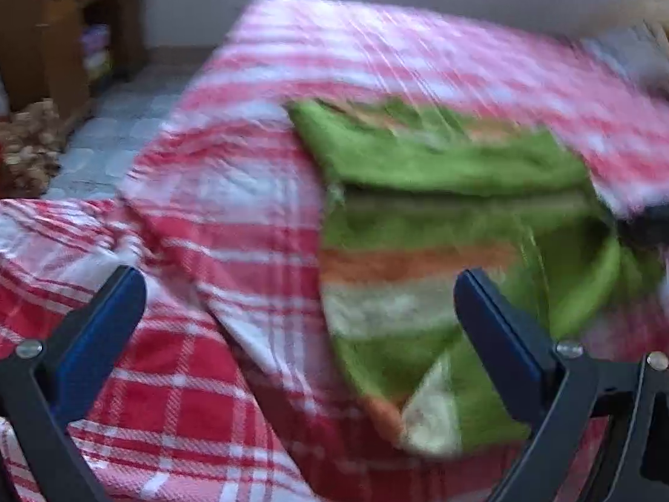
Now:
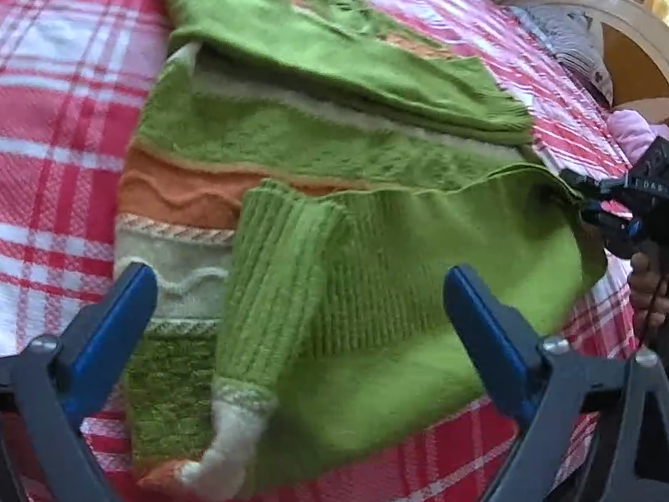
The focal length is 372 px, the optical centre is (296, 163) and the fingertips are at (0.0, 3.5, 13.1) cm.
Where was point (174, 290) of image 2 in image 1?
[355, 319]
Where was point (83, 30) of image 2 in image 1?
[265, 182]
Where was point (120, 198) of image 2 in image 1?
[321, 277]
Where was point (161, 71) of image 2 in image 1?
[325, 205]
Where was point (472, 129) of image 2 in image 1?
[539, 192]
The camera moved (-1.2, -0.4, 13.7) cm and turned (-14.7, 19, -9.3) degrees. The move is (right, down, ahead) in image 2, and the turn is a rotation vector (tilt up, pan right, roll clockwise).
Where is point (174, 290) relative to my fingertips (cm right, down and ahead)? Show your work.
In image 1: (355, 319)
Lens distortion: too large to triangulate
Depth ≈ 12.5 cm
Right of the camera ≈ -4.4 cm
Down from the camera ≈ 4.7 cm
Offset = (right, down, depth) − fingertips = (-4.4, 4.7, 12.5) − (0.0, 3.5, 13.1) = (-4.4, 1.2, -0.6) cm
Would the fingertips close on that exact spot? maybe
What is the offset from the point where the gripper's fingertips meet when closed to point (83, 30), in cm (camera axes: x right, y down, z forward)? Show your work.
In image 1: (265, 182)
Lens distortion: too large to triangulate
Depth ≈ 18.9 cm
Right of the camera ≈ -12.9 cm
Down from the camera ≈ -8.1 cm
Offset = (right, down, depth) − fingertips = (-12.9, -8.1, 18.9) − (0.0, 3.5, 13.1) = (-12.9, -11.6, 5.8) cm
Would the fingertips close on that exact spot? no
